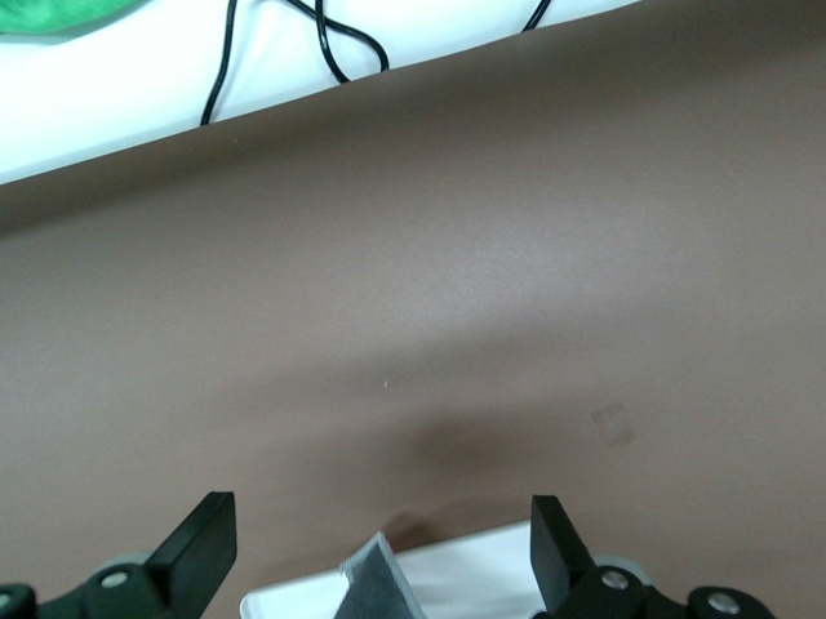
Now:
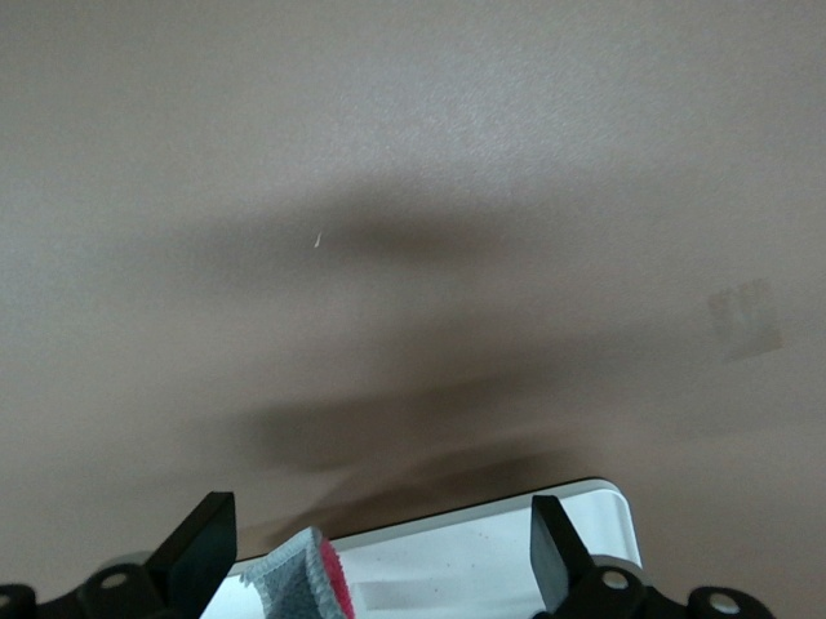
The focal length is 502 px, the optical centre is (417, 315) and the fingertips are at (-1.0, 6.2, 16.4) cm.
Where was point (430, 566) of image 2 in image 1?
[446, 575]
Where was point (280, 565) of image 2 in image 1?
[360, 560]
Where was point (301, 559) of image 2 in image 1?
[374, 553]
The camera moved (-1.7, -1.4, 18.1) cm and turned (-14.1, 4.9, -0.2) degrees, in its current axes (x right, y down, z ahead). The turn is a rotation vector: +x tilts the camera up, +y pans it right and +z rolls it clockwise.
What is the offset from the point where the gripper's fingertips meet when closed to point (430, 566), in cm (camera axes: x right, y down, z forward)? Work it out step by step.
Same point in image 1: (446, 575)
Lens distortion: small
With the camera's turn undone = (446, 575) rotated by (14.1, -4.9, 0.2) degrees = (402, 433)
Parallax in y = 433 - 566 = -133 px
Pixels from centre = 433 - 315 = 118 px
Depth = (focal length * move down - pixels from centre * move ahead) / parallax = (502 * (-1.4) - 118 * 18.1) / (-133) = (-702.8 - 2135.8) / (-133) = -2838.6 / (-133) = 21.3 cm
Right of the camera = (x - centre x) * depth / focal length = (430 - 417) * 21.3 / 502 = 0.6 cm
Down from the camera = (y - centre y) * depth / focal length = (566 - 315) * 21.3 / 502 = 10.7 cm
From the fingertips = (right, down, depth) - fingertips = (0.6, 10.7, 21.3) - (-1.0, 6.2, 16.4) = (1.6, 4.5, 4.9) cm
Between the fingers? no
